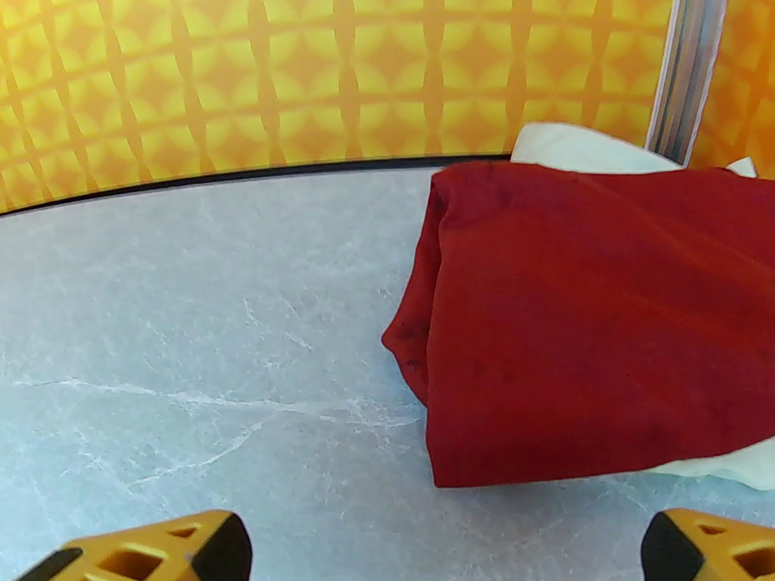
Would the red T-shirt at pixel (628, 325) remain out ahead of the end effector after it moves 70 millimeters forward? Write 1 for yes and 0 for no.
1

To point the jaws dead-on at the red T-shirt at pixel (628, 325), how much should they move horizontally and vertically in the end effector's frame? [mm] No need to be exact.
Go 92 millimeters to the right and 42 millimeters down.

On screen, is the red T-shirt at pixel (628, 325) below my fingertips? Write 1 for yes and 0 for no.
0.

